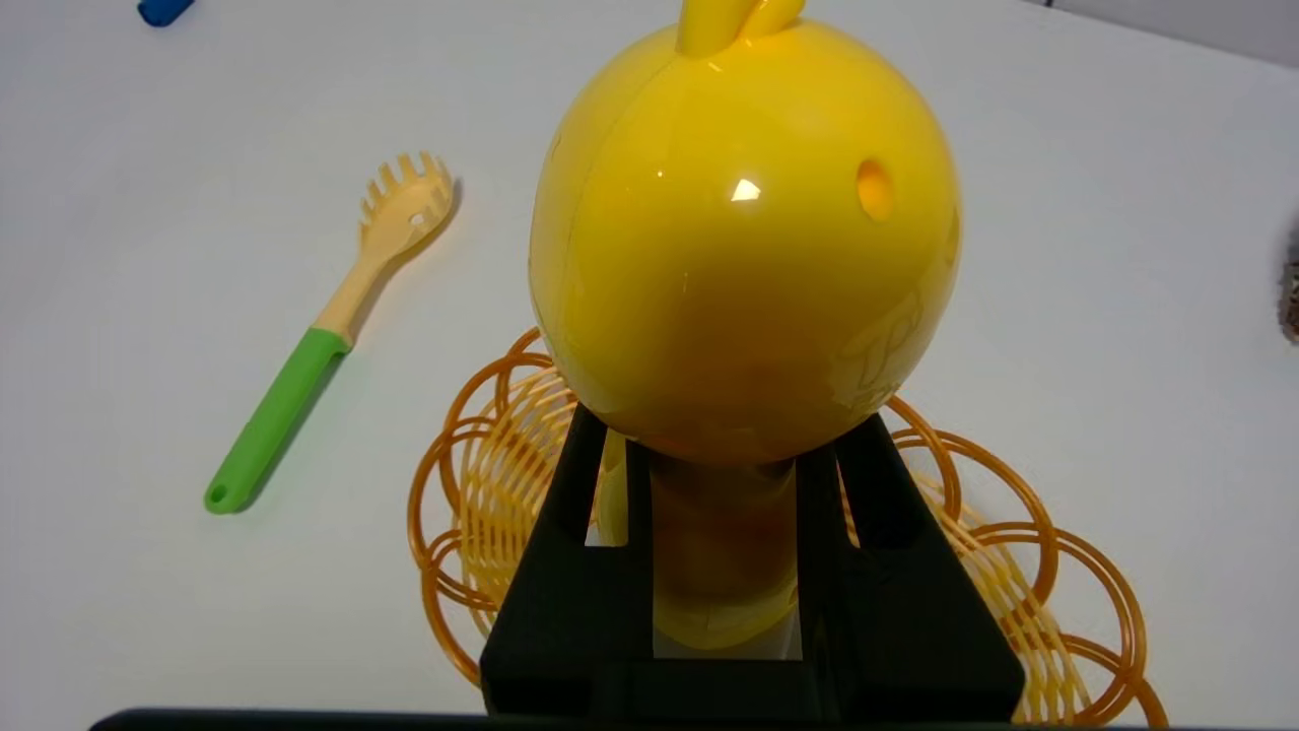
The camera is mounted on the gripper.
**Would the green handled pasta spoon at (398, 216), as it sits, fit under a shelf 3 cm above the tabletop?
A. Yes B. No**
A

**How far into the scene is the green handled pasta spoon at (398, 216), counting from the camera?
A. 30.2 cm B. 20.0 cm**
A

